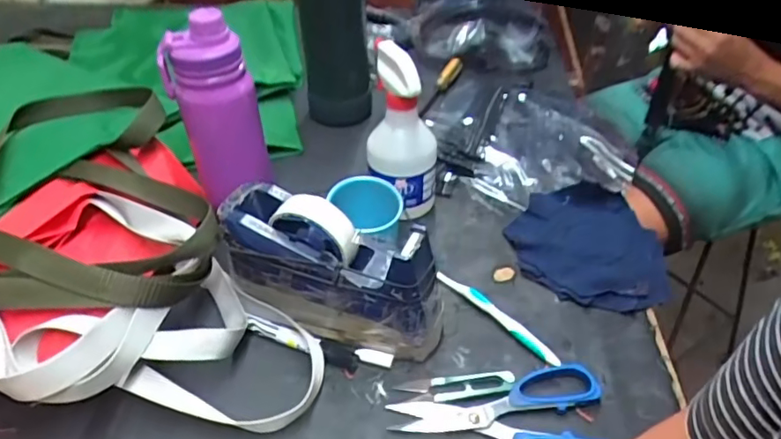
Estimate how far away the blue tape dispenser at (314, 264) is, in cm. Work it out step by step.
Opposite edges: (224, 238), (442, 301)
Real span ≈ 20.6 cm
Span in pixels = √((442 − 224)² + (301 − 238)²) = 227 px
Focal length ≈ 550 px
Depth = focal length × real span ÷ span in pixels = 550 × 20.6 ÷ 227 = 49.9 cm
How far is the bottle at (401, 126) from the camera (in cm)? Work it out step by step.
Opposite edges: (402, 48), (402, 218)
Real span ≈ 18.6 cm
Span in pixels = 218 − 48 = 170 px
Depth = focal length × real span ÷ span in pixels = 550 × 18.6 ÷ 170 = 60.2 cm
